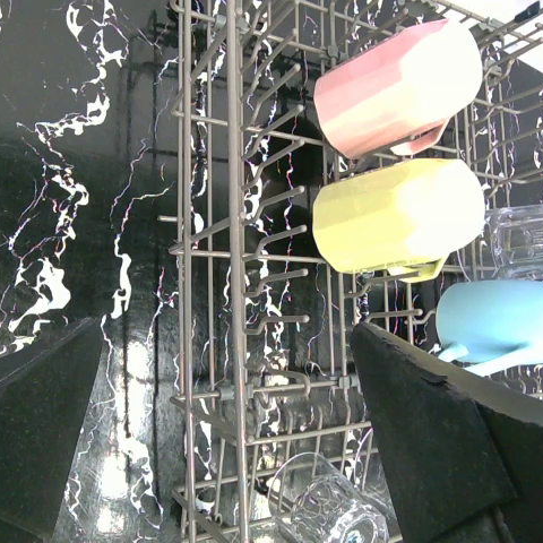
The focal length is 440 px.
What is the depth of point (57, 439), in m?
0.11
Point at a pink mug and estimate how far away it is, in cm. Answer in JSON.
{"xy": [401, 91], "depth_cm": 32.8}
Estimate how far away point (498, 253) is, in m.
0.43
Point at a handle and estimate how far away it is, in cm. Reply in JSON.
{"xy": [430, 270], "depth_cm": 37.0}
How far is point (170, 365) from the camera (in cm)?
36.6
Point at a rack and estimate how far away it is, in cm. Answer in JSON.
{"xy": [265, 406], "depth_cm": 39.9}
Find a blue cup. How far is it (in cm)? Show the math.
Pixel: (500, 325)
Edge pixels: (510, 279), (518, 365)
Size in the image = √((518 − 510)² + (365 − 279)²) = 86 px
Physical size ≈ 7.8 cm
Distance = focal length × physical size / size in the image = 440 × 7.8 / 86 = 39.9 cm
